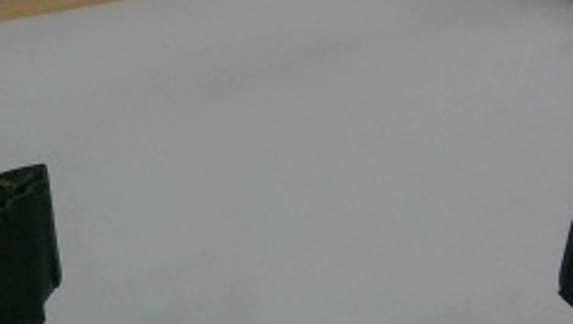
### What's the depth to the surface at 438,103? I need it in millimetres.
around 298 millimetres

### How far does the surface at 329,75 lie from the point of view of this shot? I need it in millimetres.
around 317 millimetres

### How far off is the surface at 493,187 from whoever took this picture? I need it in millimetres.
around 244 millimetres

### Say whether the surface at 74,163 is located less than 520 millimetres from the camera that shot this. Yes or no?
yes

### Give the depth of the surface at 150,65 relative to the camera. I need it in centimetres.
around 31.6 centimetres

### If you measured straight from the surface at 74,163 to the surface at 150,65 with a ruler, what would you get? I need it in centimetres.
around 9.7 centimetres

